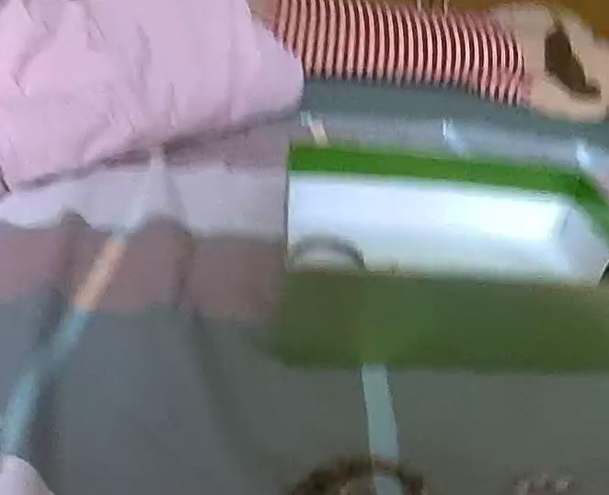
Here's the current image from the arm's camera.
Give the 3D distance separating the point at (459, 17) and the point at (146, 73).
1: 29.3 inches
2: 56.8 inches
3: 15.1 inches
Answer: 1
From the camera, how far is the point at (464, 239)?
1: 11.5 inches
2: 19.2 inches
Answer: 2
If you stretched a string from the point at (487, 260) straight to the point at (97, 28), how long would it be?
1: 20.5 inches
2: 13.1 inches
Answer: 1
